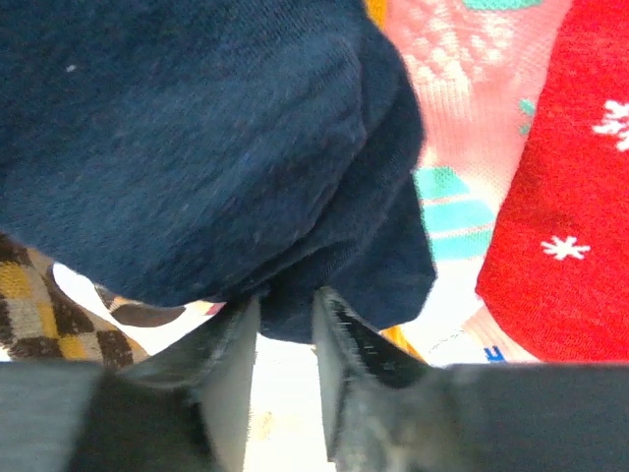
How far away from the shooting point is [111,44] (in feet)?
0.288

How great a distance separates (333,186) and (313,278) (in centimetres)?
3.4

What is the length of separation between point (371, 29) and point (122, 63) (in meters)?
0.060

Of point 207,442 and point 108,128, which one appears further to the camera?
point 108,128

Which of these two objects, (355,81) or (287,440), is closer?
(355,81)

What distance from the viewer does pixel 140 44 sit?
89 millimetres

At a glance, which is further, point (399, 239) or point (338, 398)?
point (399, 239)

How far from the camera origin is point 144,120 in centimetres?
9.4

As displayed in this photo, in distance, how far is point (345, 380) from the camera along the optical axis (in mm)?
74

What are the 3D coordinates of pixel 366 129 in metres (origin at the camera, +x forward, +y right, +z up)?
(0.112, 0.013, 0.028)

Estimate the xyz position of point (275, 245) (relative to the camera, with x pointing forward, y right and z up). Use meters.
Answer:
(0.109, -0.010, -0.002)

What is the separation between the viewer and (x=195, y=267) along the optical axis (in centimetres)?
10.2

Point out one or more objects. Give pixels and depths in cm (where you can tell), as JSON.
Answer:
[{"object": "red sock", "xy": [612, 196]}, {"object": "navy sock", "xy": [161, 147], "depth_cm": 9.5}, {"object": "pink-teal sock", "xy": [455, 118]}]

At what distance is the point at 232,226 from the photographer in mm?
100

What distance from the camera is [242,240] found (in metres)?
0.103

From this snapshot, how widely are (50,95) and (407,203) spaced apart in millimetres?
109

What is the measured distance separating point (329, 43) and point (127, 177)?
56mm

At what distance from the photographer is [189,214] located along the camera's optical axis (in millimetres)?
97
